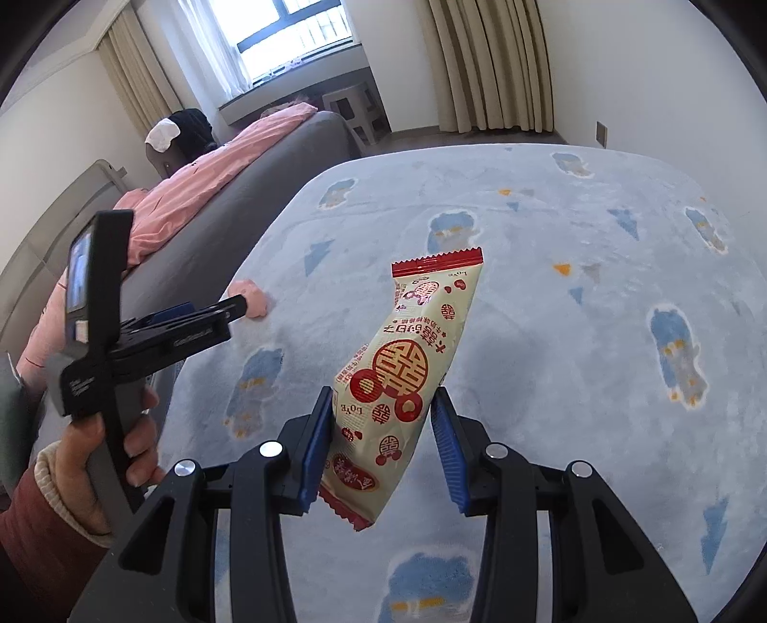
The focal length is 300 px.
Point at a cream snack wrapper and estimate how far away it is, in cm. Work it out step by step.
Location: (408, 369)
Edge pixels: (350, 361), (433, 396)
Size in pixels = √((433 - 350)² + (396 - 361)²) = 90 px
Actual size ≈ 3.4 cm
Depth = focal length × actual size / size in pixels = 300 × 3.4 / 90 = 11.3 cm
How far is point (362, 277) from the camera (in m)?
0.269
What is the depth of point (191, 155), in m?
1.436
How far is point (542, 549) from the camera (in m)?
0.104
